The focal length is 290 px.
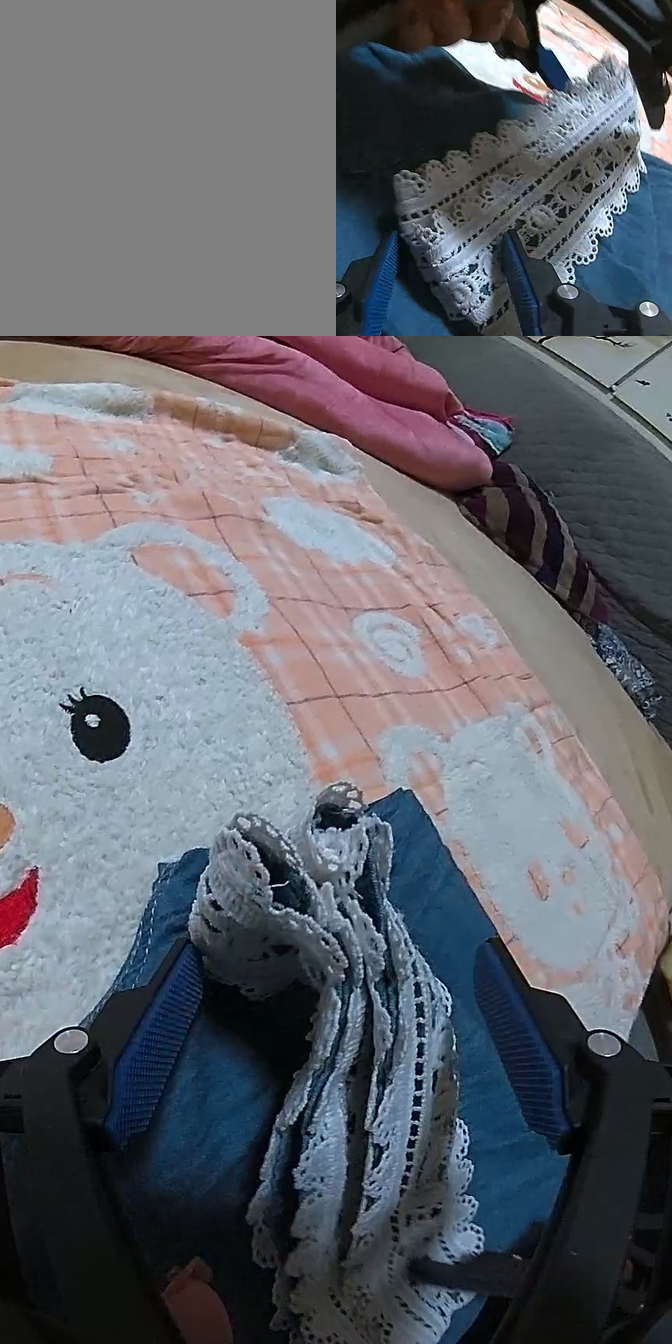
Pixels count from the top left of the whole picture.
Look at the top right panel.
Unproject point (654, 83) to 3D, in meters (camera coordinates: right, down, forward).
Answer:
(0.084, -0.045, 0.135)

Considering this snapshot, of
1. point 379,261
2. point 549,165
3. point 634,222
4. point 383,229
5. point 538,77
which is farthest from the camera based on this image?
point 538,77

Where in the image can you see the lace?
(527, 195)

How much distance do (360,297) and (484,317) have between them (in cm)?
5.1

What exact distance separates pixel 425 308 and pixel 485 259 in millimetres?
32

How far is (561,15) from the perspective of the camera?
609 mm

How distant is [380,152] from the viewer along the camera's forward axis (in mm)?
137

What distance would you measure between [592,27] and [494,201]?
2.264 ft

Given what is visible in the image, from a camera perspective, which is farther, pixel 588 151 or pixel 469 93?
pixel 469 93

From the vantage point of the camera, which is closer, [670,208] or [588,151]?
[588,151]

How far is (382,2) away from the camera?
0.251ft

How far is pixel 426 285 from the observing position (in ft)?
0.35

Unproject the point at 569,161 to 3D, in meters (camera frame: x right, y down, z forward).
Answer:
(0.033, -0.003, 0.140)

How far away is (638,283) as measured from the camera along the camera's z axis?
0.465 feet

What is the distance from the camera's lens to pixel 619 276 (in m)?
0.14

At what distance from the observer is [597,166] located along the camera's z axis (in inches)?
5.85

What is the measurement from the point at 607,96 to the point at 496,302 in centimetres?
13.5

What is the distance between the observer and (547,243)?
0.12m
